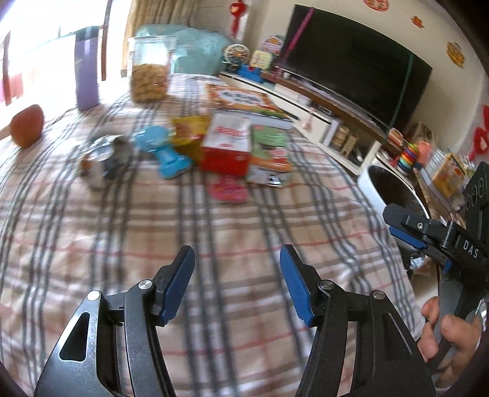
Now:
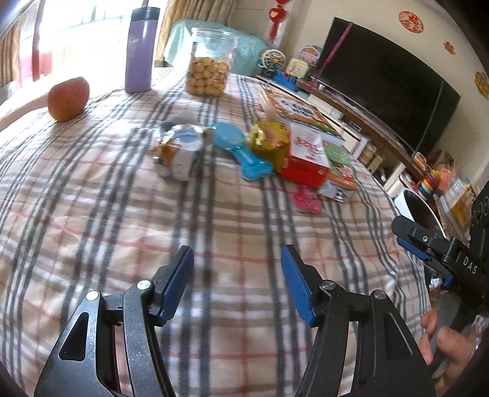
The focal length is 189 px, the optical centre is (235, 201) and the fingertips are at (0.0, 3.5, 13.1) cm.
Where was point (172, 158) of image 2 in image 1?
[89, 170]
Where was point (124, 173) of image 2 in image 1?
[62, 188]
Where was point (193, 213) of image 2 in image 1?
[111, 217]
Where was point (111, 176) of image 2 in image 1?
[53, 193]
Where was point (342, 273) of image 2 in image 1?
[271, 267]
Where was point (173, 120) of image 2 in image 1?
[98, 133]
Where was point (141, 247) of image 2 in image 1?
[71, 251]
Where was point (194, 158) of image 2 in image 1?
[107, 166]
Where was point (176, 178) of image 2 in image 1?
[97, 187]
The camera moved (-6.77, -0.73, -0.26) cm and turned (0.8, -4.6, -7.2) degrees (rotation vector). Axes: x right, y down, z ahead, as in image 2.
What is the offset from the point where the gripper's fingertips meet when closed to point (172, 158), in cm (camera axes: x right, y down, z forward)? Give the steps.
Match in image 1: (89, 170)
Lens distortion: too large to triangulate
Depth ~ 15.1 cm
Right of the camera ~ -5.3 cm
Down from the camera ~ -3.6 cm
Offset = (right, down, depth) - fingertips = (-5.3, -3.6, 15.1) - (0.0, 3.5, 13.1) = (-5.3, -7.1, 2.0) cm
Between the fingers? no
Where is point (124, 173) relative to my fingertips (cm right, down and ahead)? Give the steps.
Match in image 1: (62, 188)
Lens distortion: too large to triangulate
Depth ~ 16.0 cm
Right of the camera ~ -10.7 cm
Down from the camera ~ -2.7 cm
Offset = (right, down, depth) - fingertips = (-10.7, -2.7, 16.0) - (0.0, 3.5, 13.1) = (-10.7, -6.2, 2.9) cm
Between the fingers? no
